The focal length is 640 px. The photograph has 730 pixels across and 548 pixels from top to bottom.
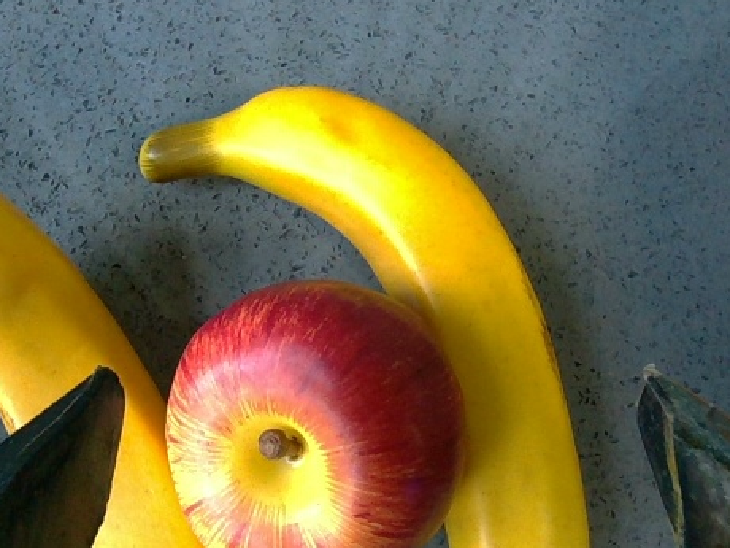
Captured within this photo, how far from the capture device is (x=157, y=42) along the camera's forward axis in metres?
0.237

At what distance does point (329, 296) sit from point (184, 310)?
0.084m

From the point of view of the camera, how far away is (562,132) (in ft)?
0.812

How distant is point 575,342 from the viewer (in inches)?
8.75

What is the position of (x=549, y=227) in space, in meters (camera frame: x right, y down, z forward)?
(0.066, -0.017, 0.234)

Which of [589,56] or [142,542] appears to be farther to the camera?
[589,56]

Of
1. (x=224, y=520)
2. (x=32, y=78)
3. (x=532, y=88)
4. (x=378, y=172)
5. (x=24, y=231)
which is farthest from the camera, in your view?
(x=532, y=88)

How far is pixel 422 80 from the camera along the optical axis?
247 millimetres

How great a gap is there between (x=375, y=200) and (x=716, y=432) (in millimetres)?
120

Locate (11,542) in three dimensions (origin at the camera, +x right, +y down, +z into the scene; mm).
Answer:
(-40, 30, 69)

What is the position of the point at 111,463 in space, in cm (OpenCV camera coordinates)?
(-3.9, 2.9, 9.5)

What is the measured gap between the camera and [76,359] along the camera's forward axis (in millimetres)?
163

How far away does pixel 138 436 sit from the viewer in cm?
16.4

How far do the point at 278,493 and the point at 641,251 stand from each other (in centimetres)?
16.4

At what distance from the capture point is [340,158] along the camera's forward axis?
0.192 m

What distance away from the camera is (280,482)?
0.137 m

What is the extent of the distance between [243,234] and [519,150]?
109 millimetres

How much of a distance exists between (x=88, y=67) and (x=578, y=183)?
189mm

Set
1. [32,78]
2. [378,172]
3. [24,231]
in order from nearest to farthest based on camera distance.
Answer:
[24,231], [378,172], [32,78]

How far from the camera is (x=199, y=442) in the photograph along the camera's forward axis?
13.9cm

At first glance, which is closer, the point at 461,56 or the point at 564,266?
the point at 564,266

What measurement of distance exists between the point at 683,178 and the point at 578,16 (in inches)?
3.14

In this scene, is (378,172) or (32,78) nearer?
(378,172)
